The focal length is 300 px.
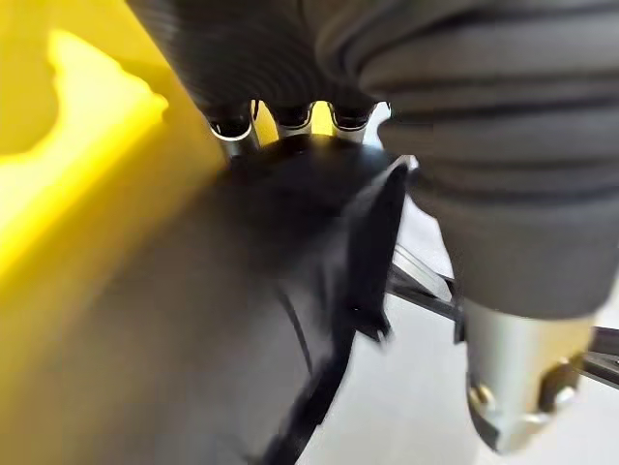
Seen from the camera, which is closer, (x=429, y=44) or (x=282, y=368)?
(x=429, y=44)

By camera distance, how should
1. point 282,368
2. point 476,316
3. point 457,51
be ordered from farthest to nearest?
1. point 282,368
2. point 476,316
3. point 457,51

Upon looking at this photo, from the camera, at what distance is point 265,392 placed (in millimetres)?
108

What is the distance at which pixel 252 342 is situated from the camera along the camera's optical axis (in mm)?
101

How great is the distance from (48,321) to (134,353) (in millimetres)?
48

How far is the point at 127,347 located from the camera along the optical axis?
10.5 centimetres

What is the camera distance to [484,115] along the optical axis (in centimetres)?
4.7

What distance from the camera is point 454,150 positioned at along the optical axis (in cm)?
5.2

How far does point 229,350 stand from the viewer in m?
0.10

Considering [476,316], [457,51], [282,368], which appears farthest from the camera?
[282,368]

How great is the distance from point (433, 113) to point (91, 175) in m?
0.16

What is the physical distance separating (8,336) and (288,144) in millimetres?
136

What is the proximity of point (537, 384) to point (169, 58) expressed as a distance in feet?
0.37

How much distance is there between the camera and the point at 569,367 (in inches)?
2.49

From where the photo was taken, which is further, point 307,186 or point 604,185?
point 307,186

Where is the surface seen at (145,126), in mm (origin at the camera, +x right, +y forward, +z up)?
(-87, 156, 63)

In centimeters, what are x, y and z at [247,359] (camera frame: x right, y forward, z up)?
(-2.3, 10.0, -3.6)

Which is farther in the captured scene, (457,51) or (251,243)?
(251,243)

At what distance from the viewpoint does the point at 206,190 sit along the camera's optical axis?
132 millimetres

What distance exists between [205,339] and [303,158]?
8.4 centimetres

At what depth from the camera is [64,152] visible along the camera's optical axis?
0.14 metres

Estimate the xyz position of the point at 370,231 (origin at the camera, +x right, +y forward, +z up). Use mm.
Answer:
(23, 125, 8)

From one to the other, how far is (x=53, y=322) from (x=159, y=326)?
0.05 metres
